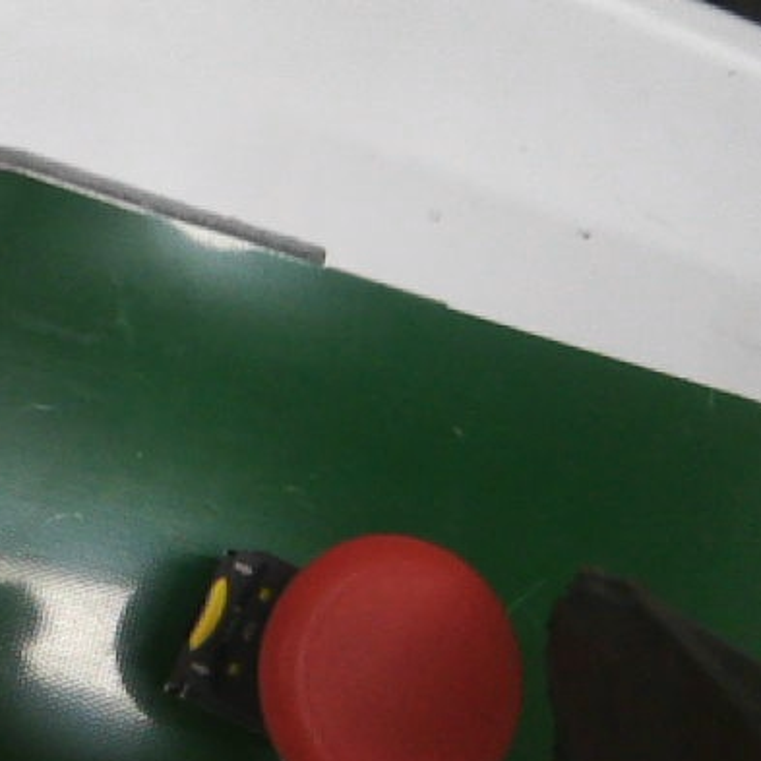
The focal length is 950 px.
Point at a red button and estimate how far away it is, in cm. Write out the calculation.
Position in the image: (392, 667)
Edge pixels: (260, 679), (521, 679)
Apparent size = 521 − 260 = 261 px
Physical size ≈ 3.6 cm
Depth = focal length × physical size / apparent size = 950 × 3.6 / 261 = 13.1 cm
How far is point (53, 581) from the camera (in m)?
0.192
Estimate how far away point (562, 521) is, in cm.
22.3
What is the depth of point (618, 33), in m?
0.343
